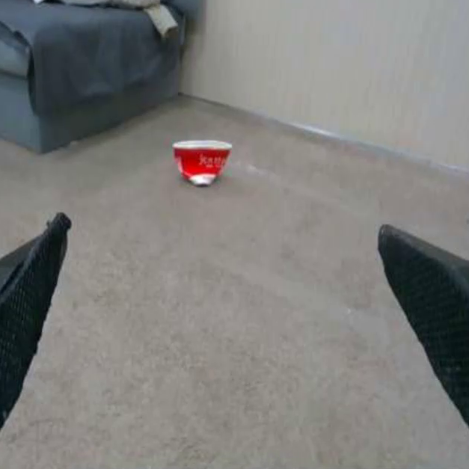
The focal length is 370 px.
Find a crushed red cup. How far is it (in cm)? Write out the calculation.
Pixel: (200, 157)
Edge pixels: (176, 163), (225, 163)
Size in the image = 225 - 176 = 49 px
Actual size ≈ 13.2 cm
Distance from the camera = focal length · actual size / size in the image = 370 · 13.2 / 49 = 99.7 cm
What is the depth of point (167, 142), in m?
1.21
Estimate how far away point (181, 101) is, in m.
1.55
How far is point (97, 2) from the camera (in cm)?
116.2
